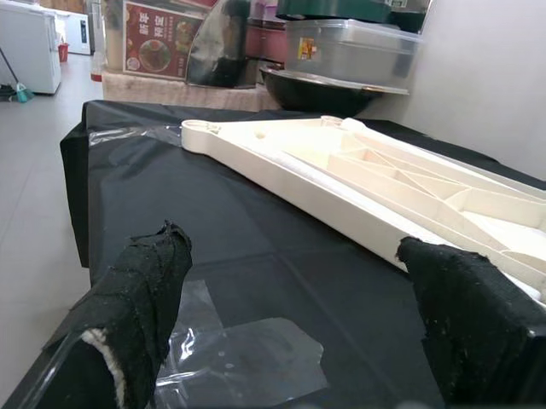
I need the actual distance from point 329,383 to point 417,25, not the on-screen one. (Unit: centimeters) 93.6 centimeters
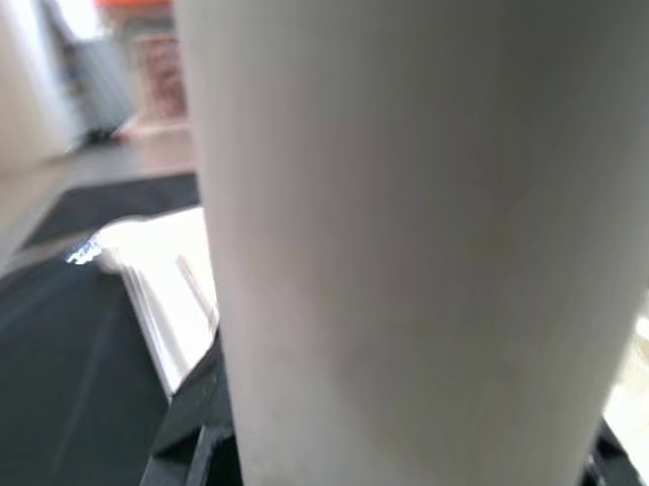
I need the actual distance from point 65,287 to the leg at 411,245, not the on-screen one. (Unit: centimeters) 48.3 centimeters
